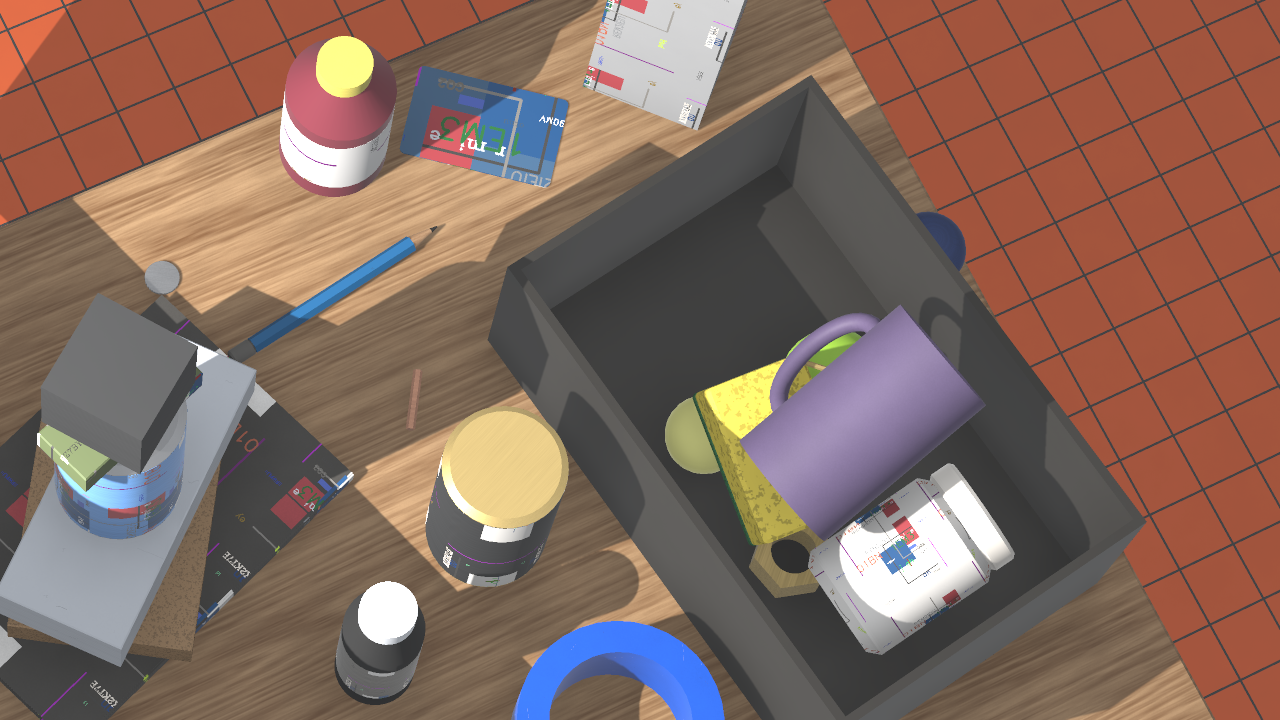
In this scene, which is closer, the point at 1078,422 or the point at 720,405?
the point at 720,405

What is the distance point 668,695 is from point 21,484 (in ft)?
1.19

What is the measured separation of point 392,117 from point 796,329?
0.26 m

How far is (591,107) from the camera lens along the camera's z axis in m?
2.47

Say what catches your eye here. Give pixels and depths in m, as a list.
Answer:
- bottle (337,116): 2.347 m

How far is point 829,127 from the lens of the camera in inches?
93.28

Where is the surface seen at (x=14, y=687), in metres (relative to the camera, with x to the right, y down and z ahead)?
(-0.329, 0.172, 2.319)

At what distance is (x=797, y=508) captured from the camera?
7.431 feet

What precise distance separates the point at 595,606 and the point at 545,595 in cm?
2.8

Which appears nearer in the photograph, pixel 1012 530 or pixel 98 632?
pixel 98 632

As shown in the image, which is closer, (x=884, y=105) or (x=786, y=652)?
(x=786, y=652)

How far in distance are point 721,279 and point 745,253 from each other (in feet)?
0.07

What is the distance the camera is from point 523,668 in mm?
2365

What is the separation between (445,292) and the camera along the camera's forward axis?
7.965ft

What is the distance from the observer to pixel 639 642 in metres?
2.33

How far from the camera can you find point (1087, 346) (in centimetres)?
338.8

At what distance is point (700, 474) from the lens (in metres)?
2.41

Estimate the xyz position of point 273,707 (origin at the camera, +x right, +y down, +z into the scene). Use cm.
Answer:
(-19.5, 18.5, 234.2)
